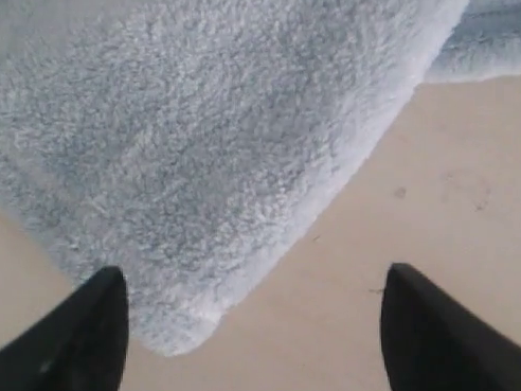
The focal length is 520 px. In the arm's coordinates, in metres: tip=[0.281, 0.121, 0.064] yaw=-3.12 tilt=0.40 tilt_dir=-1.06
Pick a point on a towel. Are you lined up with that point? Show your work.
Towel: pixel (163, 99)
Where the gripper would land: (285, 258)
Gap right in the image ≈ -0.046 m
Gap up in the image ≈ 0.054 m
Image right, in the arm's axes = (cos(yaw), sin(yaw)) = (cos(-3.12), sin(-3.12)) = (-1.000, -0.022)
Image up, in the arm's axes = (-sin(yaw), cos(yaw)) = (0.022, -1.000)
Move = gap right × image right + gap up × image up = -0.046 × (-1.000, -0.022) + 0.054 × (0.022, -1.000) = (0.047, -0.053) m
New position = tip + move = (0.281, 0.121) + (0.047, -0.053) = (0.328, 0.068) m
Length of the move = √(0.047² + (-0.053)²) = 0.071 m
Lined up (within 0.02 m)? 0.071 ≥ 0.02, so no
